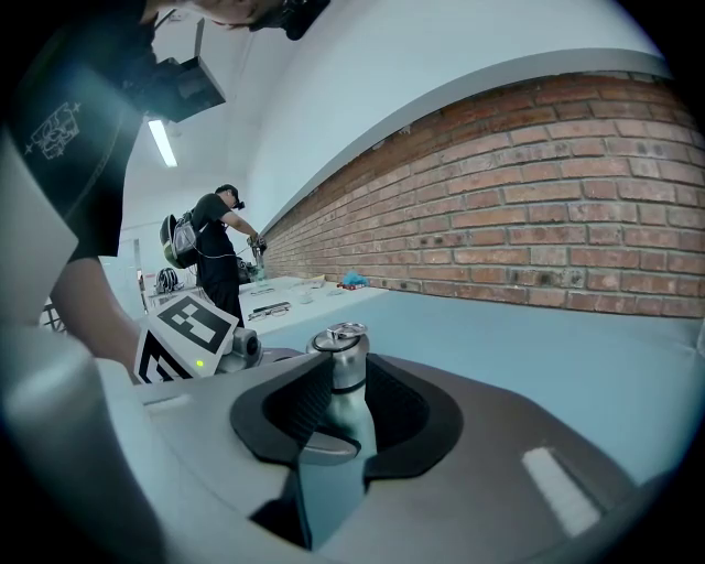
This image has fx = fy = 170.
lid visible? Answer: yes
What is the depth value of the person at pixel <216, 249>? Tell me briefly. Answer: Depth: 37.3 in.
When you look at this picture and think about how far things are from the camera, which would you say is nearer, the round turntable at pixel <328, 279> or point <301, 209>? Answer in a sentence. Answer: I don't see the round turntable anywhere in the frame.
